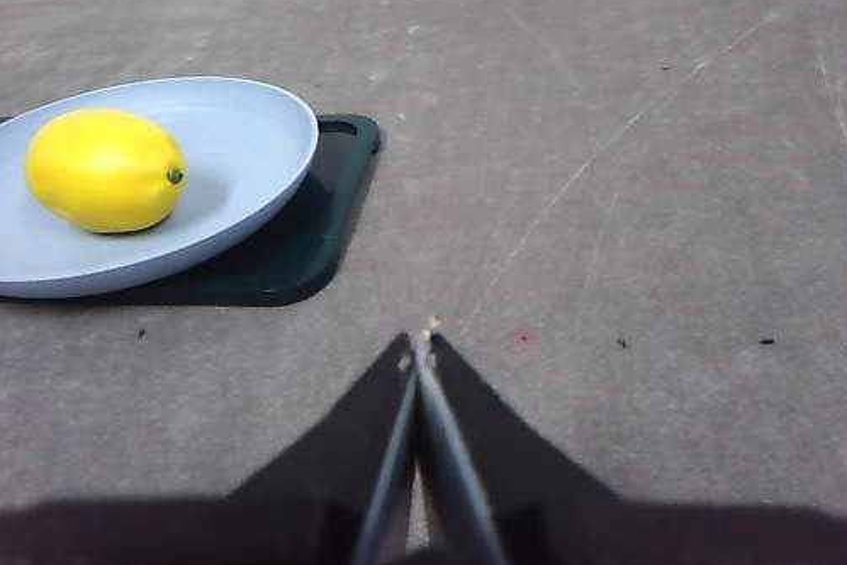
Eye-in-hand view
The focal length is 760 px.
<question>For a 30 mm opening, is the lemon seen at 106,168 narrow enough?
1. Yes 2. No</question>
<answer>2. No</answer>
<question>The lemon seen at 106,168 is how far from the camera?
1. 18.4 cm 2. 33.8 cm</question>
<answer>2. 33.8 cm</answer>
